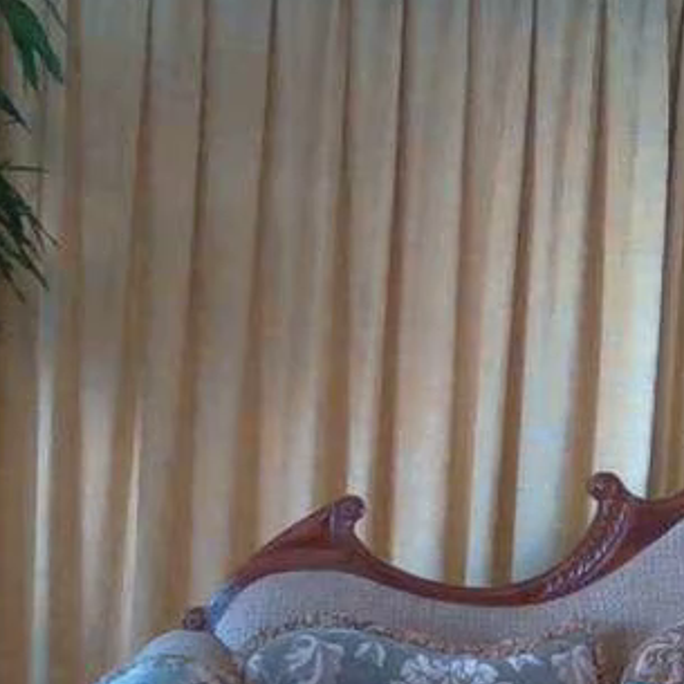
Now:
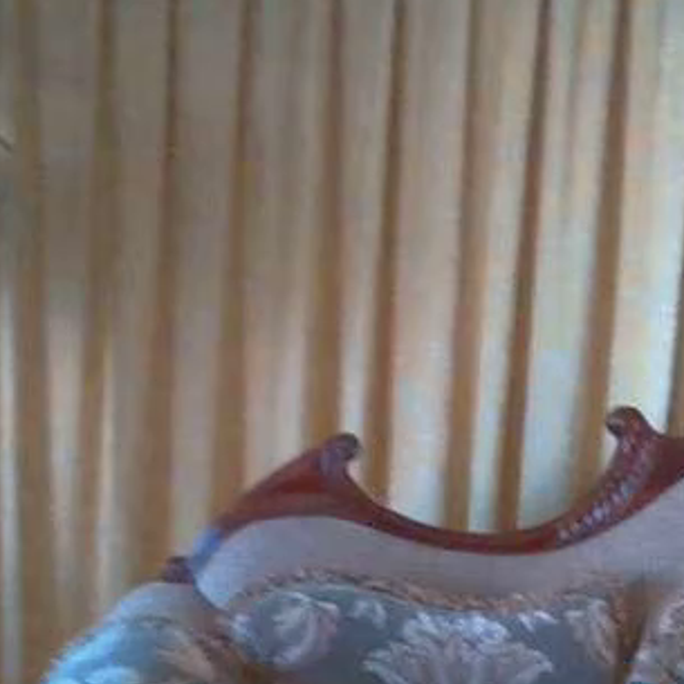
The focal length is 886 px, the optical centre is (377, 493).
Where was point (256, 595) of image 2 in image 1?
[269, 637]
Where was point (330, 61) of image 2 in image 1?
[340, 170]
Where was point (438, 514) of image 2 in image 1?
[436, 571]
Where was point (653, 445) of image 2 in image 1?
[629, 506]
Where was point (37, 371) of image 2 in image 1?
[70, 441]
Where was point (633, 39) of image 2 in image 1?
[609, 151]
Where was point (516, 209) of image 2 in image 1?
[507, 298]
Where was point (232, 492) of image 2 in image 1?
[247, 550]
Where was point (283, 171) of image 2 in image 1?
[297, 265]
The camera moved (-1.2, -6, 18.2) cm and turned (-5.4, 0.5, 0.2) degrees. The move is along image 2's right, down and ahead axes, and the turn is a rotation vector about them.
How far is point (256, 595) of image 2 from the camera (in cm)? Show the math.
In image 1: (269, 637)
Lens distortion: small
Corrected for the turn = (269, 637) rotated by (5.4, -0.5, -0.2) degrees = (263, 553)
Disparity in y = 553 − 595 = -42 px
Pixels from centre = 553 − 493 = 60 px
Depth = (focal length × move down − pixels from centre × move ahead) ÷ disparity = (886 × (-6) − 60 × 18.2) ÷ (-42) = (-5316 − 1092) ÷ (-42) = -6408 ÷ (-42) = 152.6 cm
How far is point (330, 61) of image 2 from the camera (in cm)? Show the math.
In image 1: (340, 170)
Lens distortion: small
Corrected for the turn = (340, 170) rotated by (5.4, -0.5, -0.2) degrees = (329, 72)
Disparity in y = 72 − 61 = 11 px
Pixels from centre = 72 − 493 = -421 px
Depth = (focal length × move down − pixels from centre × move ahead) ÷ disparity = (886 × (-6) − (-421) × 18.2) ÷ 11 = (-5316 − (-7662.2)) ÷ 11 = 2346.2 ÷ 11 = 213.3 cm
